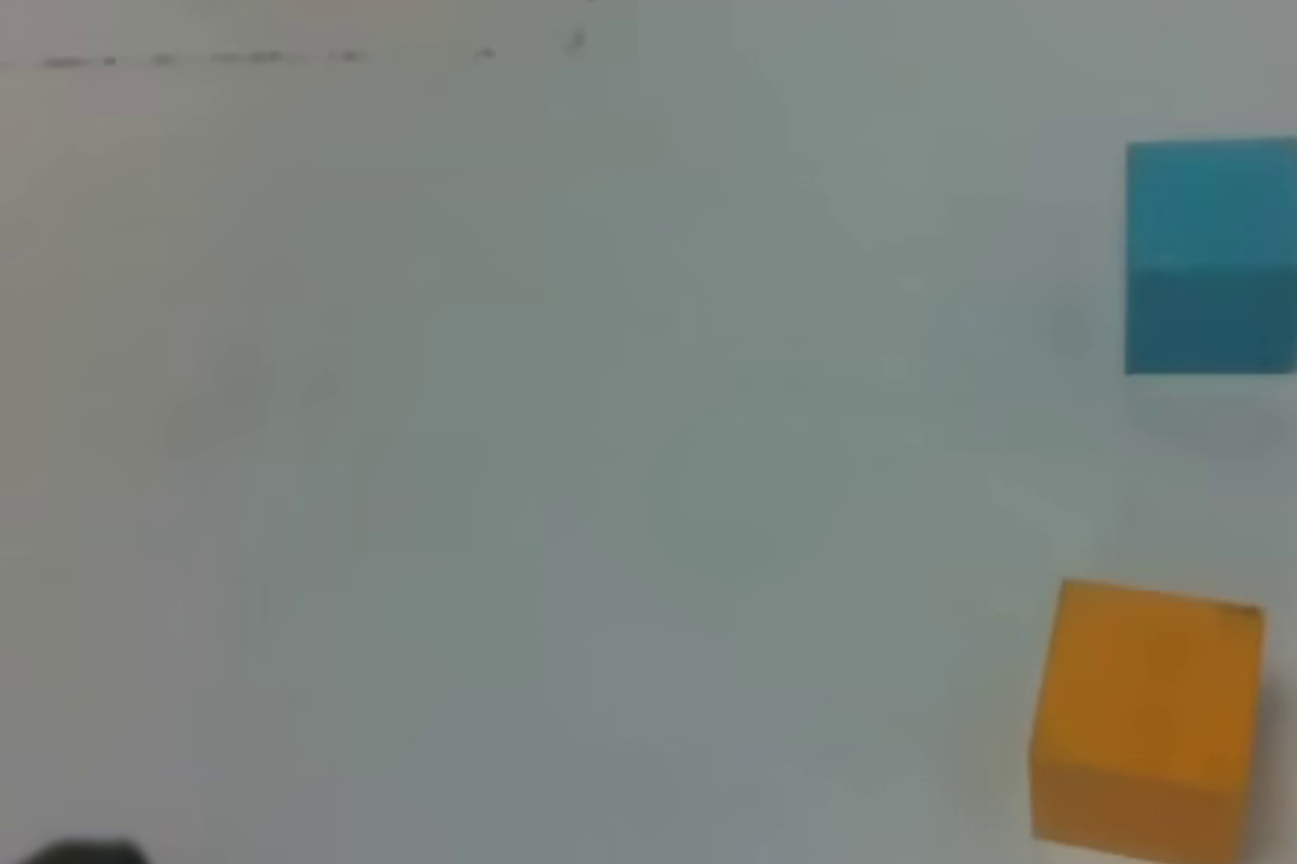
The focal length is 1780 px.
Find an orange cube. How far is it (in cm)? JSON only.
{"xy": [1150, 722], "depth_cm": 34.5}
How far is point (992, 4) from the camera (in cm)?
53.8
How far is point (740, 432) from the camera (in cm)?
45.3
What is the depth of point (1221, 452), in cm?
42.6
